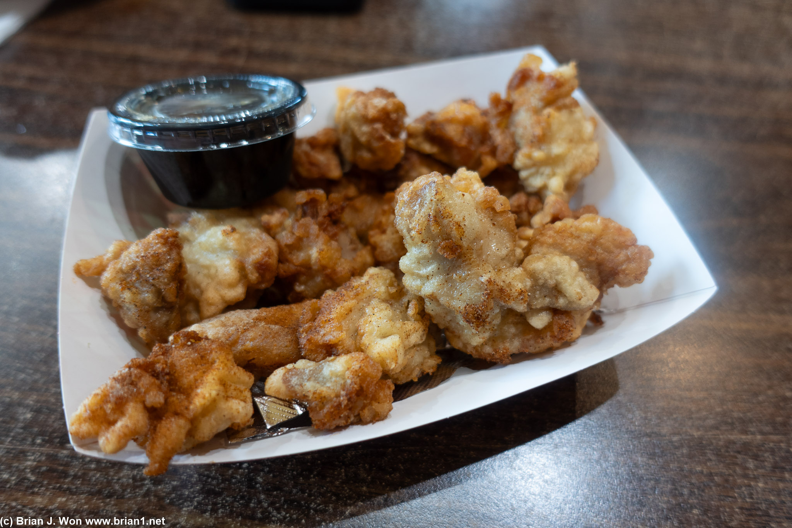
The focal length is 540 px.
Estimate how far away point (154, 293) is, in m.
0.159
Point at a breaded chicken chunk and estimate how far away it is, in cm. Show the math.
Position in the image: (496, 269)
Edges: (396, 217), (586, 314)
Size in the image = sqrt((586 - 396)^2 + (314 - 217)^2) = 213 px
Actual size: about 6.0 cm
Depth = focal length * actual size / size in the image = 540 * 6.0 / 213 = 15.2 cm
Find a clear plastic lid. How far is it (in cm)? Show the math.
Position in the image: (209, 112)
Edges: (111, 120), (312, 105)
Size in the image = sqrt((312 - 111)^2 + (120 - 105)^2) = 202 px
Actual size: about 6.5 cm
Depth = focal length * actual size / size in the image = 540 * 6.5 / 202 = 17.4 cm
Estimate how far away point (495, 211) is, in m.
0.157
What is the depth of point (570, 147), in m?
0.189
